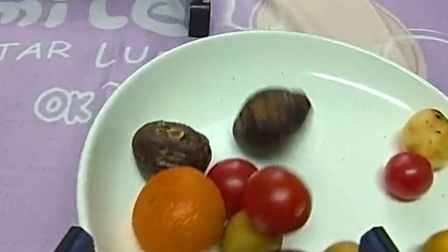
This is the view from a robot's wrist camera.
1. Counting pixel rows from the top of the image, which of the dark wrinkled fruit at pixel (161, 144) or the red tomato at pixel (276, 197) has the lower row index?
The dark wrinkled fruit.
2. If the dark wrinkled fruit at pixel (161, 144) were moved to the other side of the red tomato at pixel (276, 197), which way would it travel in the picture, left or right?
Right.
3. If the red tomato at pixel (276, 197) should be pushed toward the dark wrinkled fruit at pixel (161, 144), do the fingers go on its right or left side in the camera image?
Right.
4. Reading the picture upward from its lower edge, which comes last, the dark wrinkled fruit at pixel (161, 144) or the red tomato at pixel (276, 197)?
The dark wrinkled fruit.
